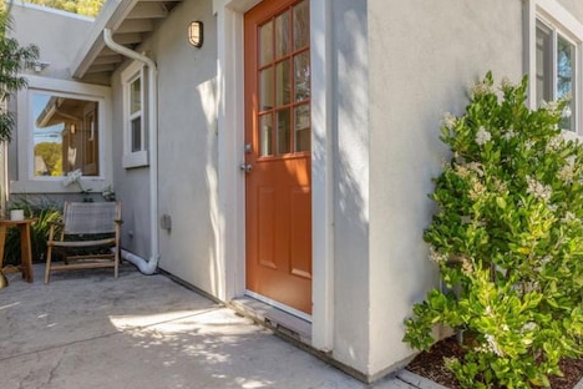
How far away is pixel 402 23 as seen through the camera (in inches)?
91.6

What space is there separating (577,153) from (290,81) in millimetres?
1843

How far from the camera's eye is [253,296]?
3.44 m

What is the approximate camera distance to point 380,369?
88.3 inches

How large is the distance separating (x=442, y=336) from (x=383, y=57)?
171cm

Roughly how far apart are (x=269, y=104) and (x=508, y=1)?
2.01 meters

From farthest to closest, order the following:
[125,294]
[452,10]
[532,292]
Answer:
[125,294] → [452,10] → [532,292]

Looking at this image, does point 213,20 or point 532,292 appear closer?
point 532,292

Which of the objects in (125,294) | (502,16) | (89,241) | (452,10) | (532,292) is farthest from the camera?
(89,241)

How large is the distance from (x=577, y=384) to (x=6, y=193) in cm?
655

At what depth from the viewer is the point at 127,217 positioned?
5.84 m

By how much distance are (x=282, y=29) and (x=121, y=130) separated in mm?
3866

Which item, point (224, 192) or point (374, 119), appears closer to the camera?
point (374, 119)

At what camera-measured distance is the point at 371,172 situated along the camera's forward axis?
2.19m

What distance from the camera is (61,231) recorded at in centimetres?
534

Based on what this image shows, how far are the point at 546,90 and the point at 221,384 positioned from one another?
12.7ft

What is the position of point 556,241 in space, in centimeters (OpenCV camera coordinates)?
(128, 23, 204)

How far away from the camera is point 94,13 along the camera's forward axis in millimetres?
15857

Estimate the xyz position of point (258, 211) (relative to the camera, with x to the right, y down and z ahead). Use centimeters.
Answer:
(-25, 13, 335)

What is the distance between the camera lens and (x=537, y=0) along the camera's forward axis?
354cm

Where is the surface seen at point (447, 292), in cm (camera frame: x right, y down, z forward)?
(95, 59, 259)

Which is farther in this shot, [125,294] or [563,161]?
[125,294]

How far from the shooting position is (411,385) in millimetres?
2198
